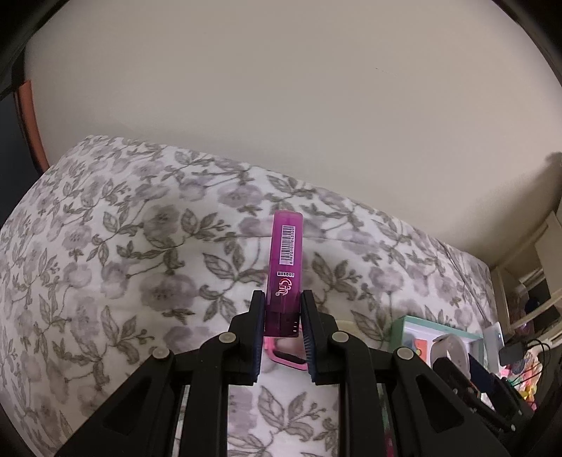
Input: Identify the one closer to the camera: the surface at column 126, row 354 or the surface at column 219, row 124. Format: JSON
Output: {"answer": "surface at column 126, row 354"}
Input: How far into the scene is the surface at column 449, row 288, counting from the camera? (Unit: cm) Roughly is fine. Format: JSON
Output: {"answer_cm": 32}
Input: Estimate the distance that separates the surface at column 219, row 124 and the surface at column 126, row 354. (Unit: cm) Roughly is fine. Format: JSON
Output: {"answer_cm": 42}
